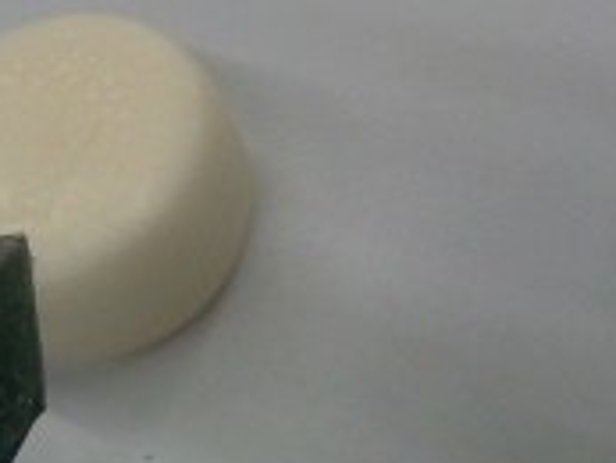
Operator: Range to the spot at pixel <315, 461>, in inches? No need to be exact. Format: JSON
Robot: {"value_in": 5}
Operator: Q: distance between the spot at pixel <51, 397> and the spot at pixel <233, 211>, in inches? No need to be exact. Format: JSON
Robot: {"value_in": 2}
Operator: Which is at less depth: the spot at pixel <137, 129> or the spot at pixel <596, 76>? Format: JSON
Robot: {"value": "spot at pixel <137, 129>"}
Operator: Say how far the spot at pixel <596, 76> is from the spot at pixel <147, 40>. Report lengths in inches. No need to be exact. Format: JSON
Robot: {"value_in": 4}
